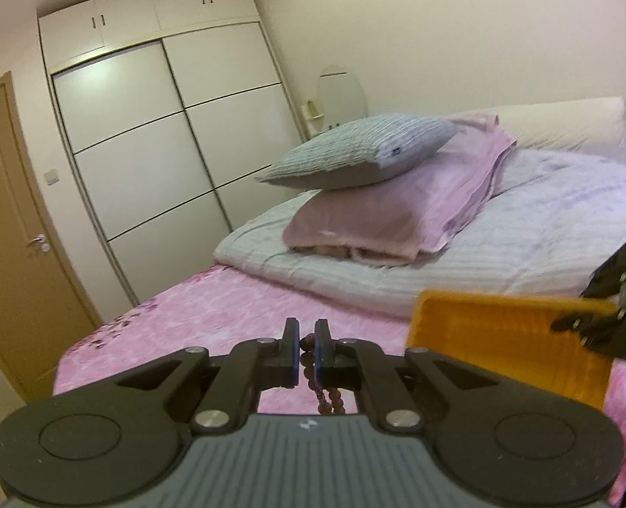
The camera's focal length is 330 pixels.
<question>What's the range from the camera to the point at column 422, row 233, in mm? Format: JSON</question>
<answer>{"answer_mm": 599}</answer>
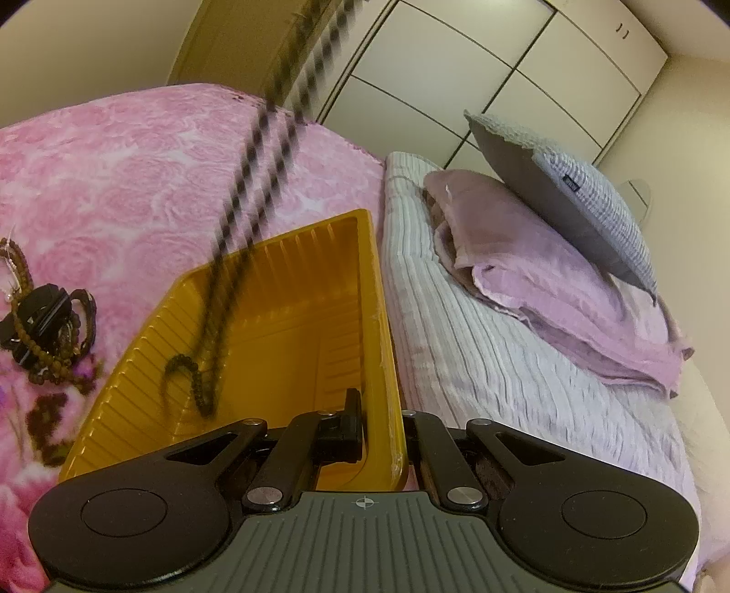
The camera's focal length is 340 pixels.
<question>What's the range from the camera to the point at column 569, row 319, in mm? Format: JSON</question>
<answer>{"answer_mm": 492}</answer>
